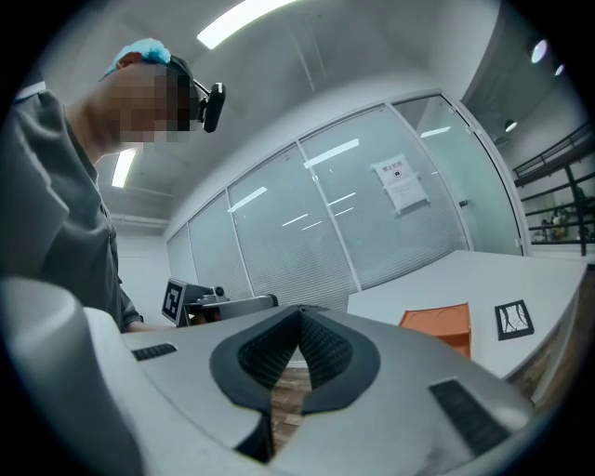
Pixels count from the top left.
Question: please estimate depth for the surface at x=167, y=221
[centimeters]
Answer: 235.6 cm from the camera.

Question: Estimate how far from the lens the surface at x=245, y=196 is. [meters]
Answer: The surface at x=245, y=196 sits about 1.565 m away.

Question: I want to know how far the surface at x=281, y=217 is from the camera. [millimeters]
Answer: The camera is 1381 mm from the surface at x=281, y=217.

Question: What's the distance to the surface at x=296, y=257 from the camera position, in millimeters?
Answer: The depth is 1305 mm.

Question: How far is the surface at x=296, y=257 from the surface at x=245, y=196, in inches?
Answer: Looks like 36.6 in.

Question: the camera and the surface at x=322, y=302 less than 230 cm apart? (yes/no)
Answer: yes

